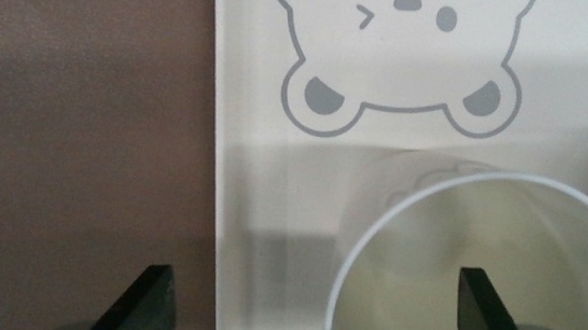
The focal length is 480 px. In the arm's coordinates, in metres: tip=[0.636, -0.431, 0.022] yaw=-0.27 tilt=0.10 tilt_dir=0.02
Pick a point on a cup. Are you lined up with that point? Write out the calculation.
Cup: pixel (426, 214)
Going straight down, the gripper lands at: (316, 293)
Error right in the image ≈ 0.045 m
Error up in the image ≈ 0.019 m
Image right, in the arm's axes = (cos(yaw), sin(yaw)) = (cos(-0.27), sin(-0.27)) = (0.964, -0.267)
Image up, in the arm's axes = (-sin(yaw), cos(yaw)) = (0.267, 0.964)
Move = error right × image right + error up × image up = 0.045 × (0.964, -0.267) + 0.019 × (0.267, 0.964) = (0.048, 0.006) m
Target = tip + move = (0.636, -0.431) + (0.048, 0.006) = (0.684, -0.425) m
Length of the move = √(0.048² + 0.006²) = 0.048 m
Lined up (within 0.02 m)? 0.048 ≥ 0.02, so no
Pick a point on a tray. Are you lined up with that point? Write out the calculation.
Tray: pixel (521, 13)
Going straight down, the gripper lands at: (316, 293)
Error right in the image ≈ 0.083 m
Error up in the image ≈ 0.098 m
Image right, in the arm's axes = (cos(yaw), sin(yaw)) = (cos(-0.27), sin(-0.27)) = (0.964, -0.267)
Image up, in the arm's axes = (-sin(yaw), cos(yaw)) = (0.267, 0.964)
Move = error right × image right + error up × image up = 0.083 × (0.964, -0.267) + 0.098 × (0.267, 0.964) = (0.106, 0.072) m
Target = tip + move = (0.636, -0.431) + (0.106, 0.072) = (0.742, -0.359) m
Length of the move = √(0.106² + 0.072²) = 0.128 m
Lined up (within 0.02 m)? 0.128 ≥ 0.02, so no
